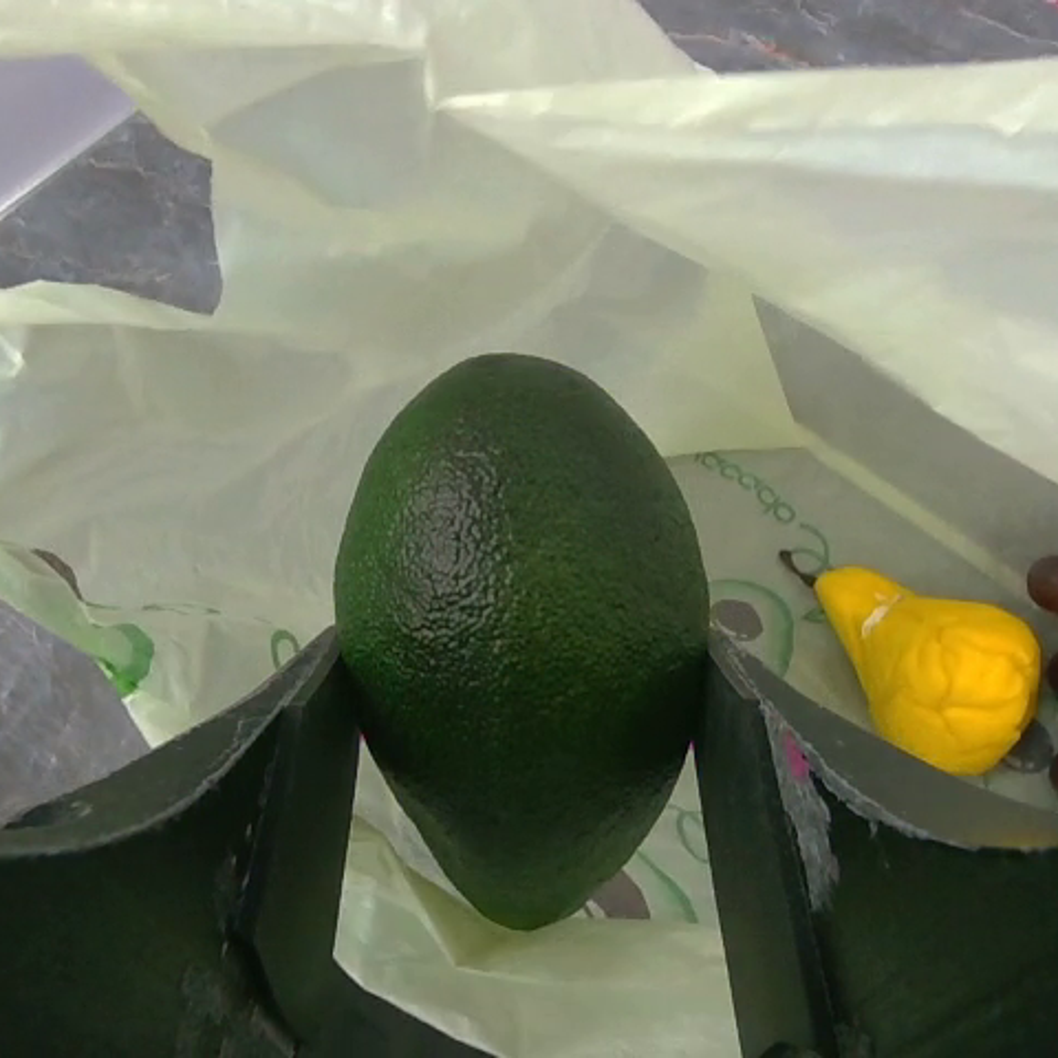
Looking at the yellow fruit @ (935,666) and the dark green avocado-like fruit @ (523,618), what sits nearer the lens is the dark green avocado-like fruit.
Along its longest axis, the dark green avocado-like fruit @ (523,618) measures 8.5 cm.
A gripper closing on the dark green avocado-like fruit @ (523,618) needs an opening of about 5.6 cm.
